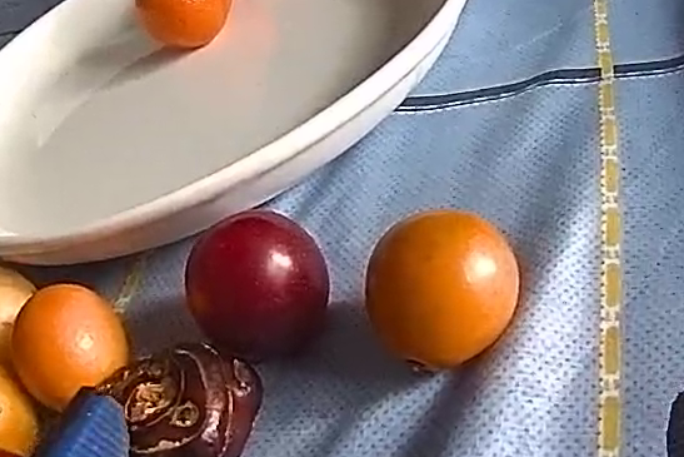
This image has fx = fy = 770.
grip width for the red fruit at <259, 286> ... 0.038 metres
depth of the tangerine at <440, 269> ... 0.176 metres
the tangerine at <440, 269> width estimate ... 0.036 metres
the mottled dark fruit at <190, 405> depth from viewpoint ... 0.178 metres
